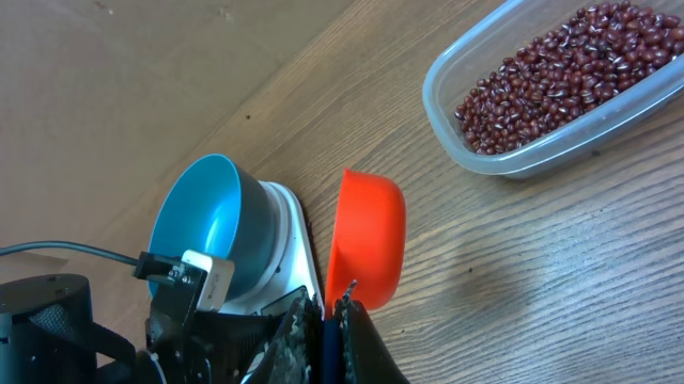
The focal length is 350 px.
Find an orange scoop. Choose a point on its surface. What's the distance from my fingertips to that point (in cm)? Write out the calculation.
Where the fingertips would meet: pixel (338, 317), depth ≈ 9.5 cm
Orange scoop: pixel (369, 236), depth ≈ 12.6 cm
Forward = object depth − fingertip depth = 12.6 − 9.5 = 3.1 cm
Right of the fingertips ≈ 1.1 cm
Down from the fingertips ≈ -1.8 cm
Straight-line distance = √(forward² + right² + down²) = √(3.1² + 1.1² + (-1.8)²) = 3.7 cm
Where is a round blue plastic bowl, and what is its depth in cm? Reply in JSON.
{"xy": [217, 217], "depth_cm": 43.4}
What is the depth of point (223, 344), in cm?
27.0
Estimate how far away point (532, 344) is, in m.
0.233
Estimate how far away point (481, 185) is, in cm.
29.3
